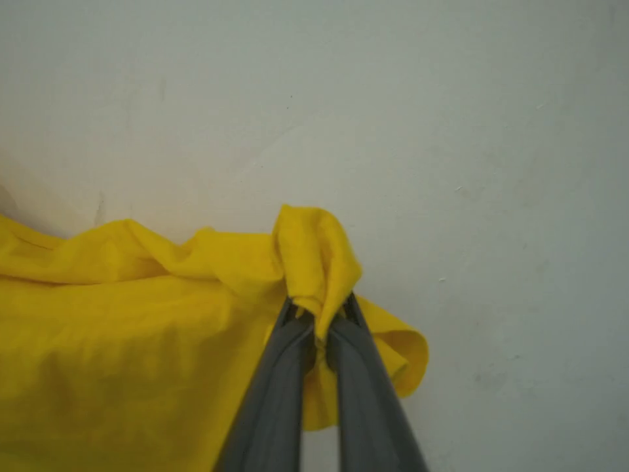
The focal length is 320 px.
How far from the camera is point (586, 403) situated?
0.755ft

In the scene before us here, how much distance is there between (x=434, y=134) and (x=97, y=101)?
0.170 metres

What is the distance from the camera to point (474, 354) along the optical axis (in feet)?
0.712

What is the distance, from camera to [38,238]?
18.9 cm

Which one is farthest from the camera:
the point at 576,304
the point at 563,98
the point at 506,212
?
the point at 576,304

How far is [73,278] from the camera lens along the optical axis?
18.5cm

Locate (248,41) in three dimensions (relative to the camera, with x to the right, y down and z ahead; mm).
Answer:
(-30, -89, 146)

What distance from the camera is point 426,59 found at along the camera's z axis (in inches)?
5.66

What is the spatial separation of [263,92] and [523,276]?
0.585ft

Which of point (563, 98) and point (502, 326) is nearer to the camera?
point (563, 98)

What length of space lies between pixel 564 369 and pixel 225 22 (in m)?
0.295

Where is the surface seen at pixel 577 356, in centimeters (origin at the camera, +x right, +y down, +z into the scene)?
(17.9, 8.2, 21.1)

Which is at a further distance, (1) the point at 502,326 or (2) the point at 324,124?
(1) the point at 502,326

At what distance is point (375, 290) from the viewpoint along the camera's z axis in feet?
0.657

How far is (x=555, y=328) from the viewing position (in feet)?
0.664

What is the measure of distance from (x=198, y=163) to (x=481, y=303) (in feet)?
0.611

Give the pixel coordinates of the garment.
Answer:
(69, 328)

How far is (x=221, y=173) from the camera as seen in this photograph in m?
0.175
